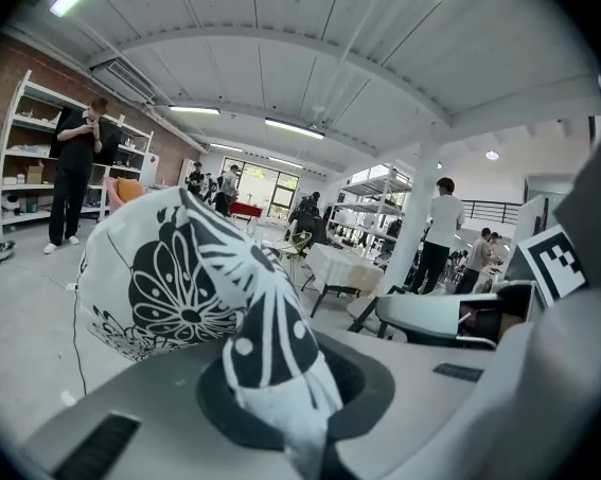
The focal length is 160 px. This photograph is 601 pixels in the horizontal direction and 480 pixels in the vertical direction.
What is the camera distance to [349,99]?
1930mm

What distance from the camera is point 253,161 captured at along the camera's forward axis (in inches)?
191.56

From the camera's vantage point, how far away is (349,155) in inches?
157.57

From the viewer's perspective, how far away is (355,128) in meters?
2.701

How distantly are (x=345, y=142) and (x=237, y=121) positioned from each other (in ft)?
8.704

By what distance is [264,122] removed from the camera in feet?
10.535

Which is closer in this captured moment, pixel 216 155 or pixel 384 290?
pixel 384 290

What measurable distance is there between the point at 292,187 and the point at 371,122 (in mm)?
3291

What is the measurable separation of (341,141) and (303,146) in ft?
4.920

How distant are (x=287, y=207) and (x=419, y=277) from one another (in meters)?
4.293

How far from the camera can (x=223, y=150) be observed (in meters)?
4.576

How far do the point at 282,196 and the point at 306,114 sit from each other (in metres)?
2.858

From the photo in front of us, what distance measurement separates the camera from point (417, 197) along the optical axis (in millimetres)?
1969

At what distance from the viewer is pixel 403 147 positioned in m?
2.448

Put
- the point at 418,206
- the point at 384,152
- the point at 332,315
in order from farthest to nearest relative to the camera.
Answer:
the point at 384,152
the point at 418,206
the point at 332,315

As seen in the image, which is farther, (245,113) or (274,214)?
(274,214)

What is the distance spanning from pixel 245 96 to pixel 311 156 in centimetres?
280.5

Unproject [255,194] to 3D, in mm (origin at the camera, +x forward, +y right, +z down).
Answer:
(5096, -1475, -1533)

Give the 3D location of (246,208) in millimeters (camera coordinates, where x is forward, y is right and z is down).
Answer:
(4179, -1474, -878)

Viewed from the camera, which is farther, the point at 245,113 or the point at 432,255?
the point at 245,113

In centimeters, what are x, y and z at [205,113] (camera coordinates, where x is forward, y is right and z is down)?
(292.0, -228.0, -312.7)

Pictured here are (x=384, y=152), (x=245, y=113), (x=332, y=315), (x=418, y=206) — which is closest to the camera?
(x=332, y=315)

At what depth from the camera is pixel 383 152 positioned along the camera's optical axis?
3.076 m
